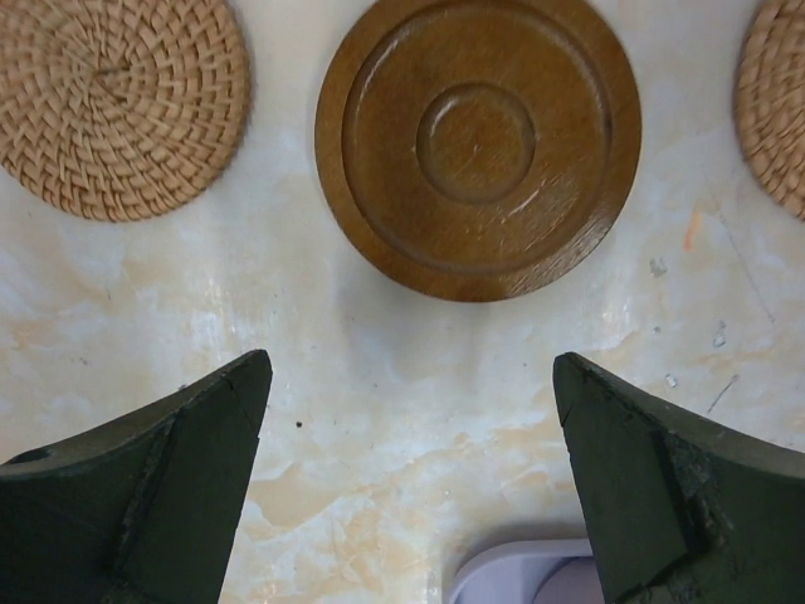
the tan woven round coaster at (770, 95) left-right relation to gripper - Right
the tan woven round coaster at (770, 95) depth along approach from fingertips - 8cm
